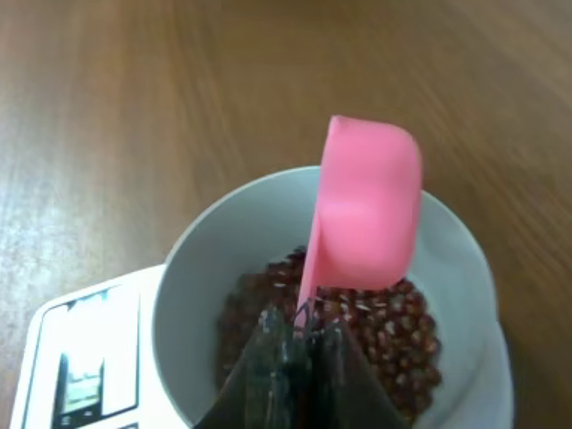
Question: gripper aperture needed for the pink measuring spoon (centimeters)?
Answer: Roughly 2.5 cm

Question: Length of the pink measuring spoon (longest side) (centimeters)?
Answer: Roughly 4.2 cm

Question: I'm trying to tell which is farther from the camera, the pink measuring spoon or the bowl.
Answer: The bowl

Question: How distant is the bowl near x=251, y=227 from the scale near x=88, y=383 (centimeters)?
Answer: Roughly 10.6 cm

